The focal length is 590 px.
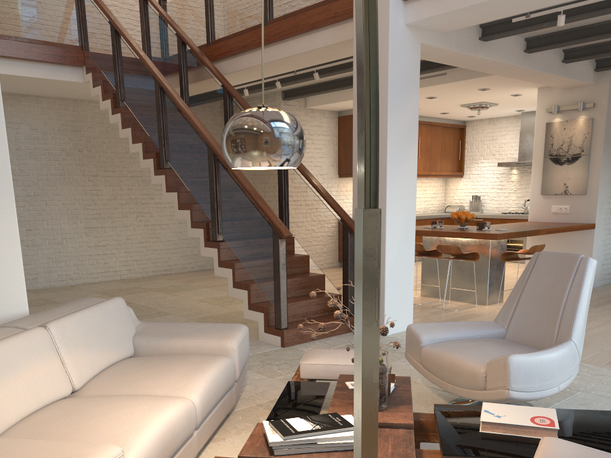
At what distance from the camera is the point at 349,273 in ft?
19.7

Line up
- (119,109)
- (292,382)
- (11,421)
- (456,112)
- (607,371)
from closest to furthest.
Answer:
(11,421), (292,382), (607,371), (119,109), (456,112)

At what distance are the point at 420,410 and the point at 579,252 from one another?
5.80 metres

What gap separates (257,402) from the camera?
154 inches

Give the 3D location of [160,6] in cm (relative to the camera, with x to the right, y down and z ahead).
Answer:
(-195, -292, 853)

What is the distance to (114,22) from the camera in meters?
7.47

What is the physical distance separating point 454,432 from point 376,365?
2.27 metres

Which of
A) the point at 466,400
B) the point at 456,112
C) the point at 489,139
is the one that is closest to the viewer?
the point at 466,400

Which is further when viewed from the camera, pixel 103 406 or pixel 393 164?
pixel 393 164

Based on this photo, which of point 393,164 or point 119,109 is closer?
point 393,164

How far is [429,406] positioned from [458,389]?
0.41m

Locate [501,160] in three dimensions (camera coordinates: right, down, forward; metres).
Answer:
(3.98, -1.36, 12.45)

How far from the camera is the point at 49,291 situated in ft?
29.2

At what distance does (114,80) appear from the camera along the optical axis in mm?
7685

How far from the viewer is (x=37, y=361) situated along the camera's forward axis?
2.83 metres

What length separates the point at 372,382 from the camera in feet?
1.61

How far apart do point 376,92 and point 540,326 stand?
364cm

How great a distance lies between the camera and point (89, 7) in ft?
26.3

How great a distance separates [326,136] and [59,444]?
932 centimetres

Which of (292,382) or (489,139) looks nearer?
(292,382)

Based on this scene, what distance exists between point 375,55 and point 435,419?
2.58m

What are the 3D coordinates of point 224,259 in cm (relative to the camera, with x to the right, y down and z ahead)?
(-83, 32, 612)

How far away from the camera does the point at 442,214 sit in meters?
12.4
